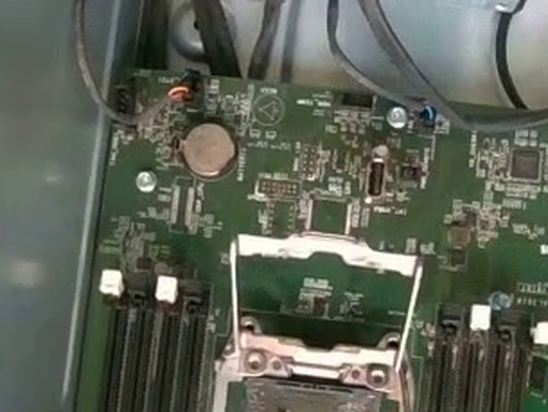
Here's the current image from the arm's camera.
Q1. What depth does the camera see the surface at (545, 155) at, in mm? Reply in plain English.
A1. That's 270mm.

Q2. Tell me the distance between the camera and the surface at (523, 69). Answer in mm. Reply in plain English.
A2. Around 288mm.

Q3. please estimate depth for the surface at (502, 45)
Answer in mm. Reply in plain English.
A3. Depth: 279mm.

